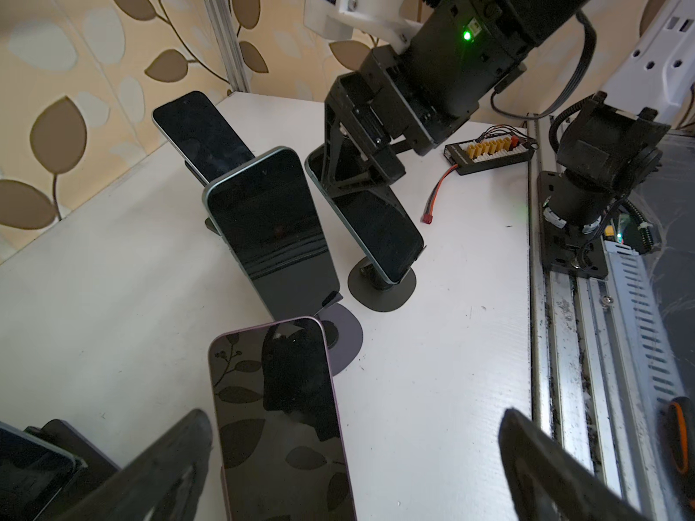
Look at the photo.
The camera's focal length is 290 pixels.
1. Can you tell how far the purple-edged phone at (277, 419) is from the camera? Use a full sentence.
From the viewpoint of this photo, the purple-edged phone at (277, 419) is 0.171 m away.
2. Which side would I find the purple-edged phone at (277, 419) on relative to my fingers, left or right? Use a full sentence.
Aligning the TCP with the purple-edged phone at (277, 419) requires a shift to the left.
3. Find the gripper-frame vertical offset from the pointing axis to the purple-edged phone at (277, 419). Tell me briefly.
You'd move 0.068 m down.
